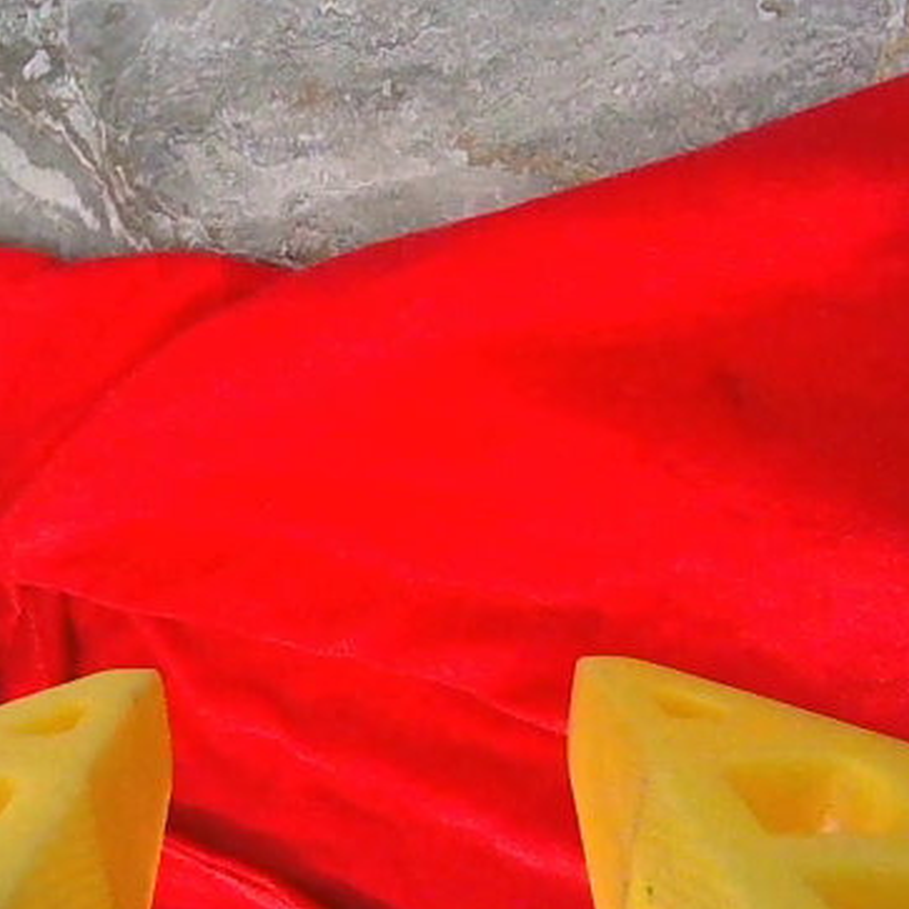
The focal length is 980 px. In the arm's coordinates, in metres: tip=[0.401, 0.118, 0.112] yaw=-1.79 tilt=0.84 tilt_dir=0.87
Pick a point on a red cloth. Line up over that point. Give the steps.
Red cloth: pixel (782, 411)
Going straight down, the gripper lands at: (755, 516)
Error right in the picture ≈ 0.003 m
Error up in the picture ≈ 0.017 m
Picture right, in the arm's axes = (cos(yaw), sin(yaw)) = (cos(-1.79), sin(-1.79)) = (-0.217, -0.976)
Picture up, in the arm's axes = (-sin(yaw), cos(yaw)) = (0.976, -0.217)
Move = error right × picture right + error up × picture up = 0.003 × (-0.217, -0.976) + 0.017 × (0.976, -0.217) = (0.016, -0.007) m
Goal = tip + move = (0.401, 0.118) + (0.016, -0.007) = (0.417, 0.111) m
Length of the move = √(0.016² + (-0.007)²) = 0.017 m
Lined up already (within 0.02 m)? 0.017 < 0.02, so yes
